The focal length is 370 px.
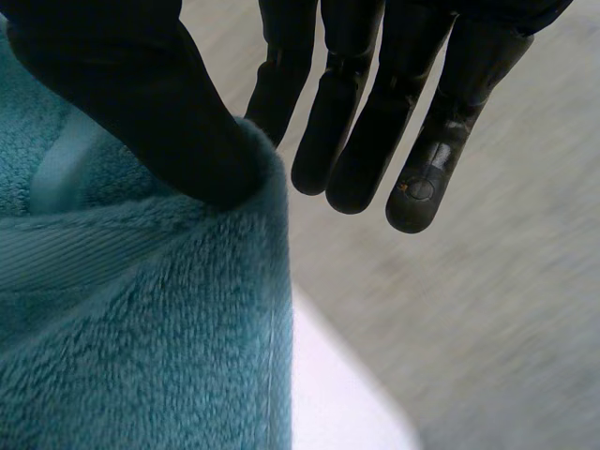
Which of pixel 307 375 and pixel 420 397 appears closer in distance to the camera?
pixel 307 375

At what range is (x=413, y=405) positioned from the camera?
0.627 metres

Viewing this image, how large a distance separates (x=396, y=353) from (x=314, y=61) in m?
0.503

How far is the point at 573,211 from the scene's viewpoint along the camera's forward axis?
52.2cm

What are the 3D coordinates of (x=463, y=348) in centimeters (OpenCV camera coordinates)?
(26.9, 20.4, 59.2)

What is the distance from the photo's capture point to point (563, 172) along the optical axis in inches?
20.41

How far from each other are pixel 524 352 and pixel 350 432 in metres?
0.309

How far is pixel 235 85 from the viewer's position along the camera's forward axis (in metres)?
0.633

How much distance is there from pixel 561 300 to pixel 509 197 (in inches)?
6.76

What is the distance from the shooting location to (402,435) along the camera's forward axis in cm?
57.3

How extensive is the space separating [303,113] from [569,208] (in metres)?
0.420

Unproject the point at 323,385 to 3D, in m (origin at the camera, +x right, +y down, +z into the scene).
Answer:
(0.037, 0.222, 0.499)

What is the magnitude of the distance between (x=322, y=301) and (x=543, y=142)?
416 millimetres

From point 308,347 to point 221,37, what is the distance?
52.8cm

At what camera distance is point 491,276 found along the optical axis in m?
0.565

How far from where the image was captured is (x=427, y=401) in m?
0.620

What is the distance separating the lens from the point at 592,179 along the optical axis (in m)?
0.510

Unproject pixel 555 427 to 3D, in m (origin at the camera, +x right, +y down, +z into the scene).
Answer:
(0.403, 0.321, 0.570)

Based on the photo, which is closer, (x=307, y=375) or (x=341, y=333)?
(x=307, y=375)

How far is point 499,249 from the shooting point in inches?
21.91
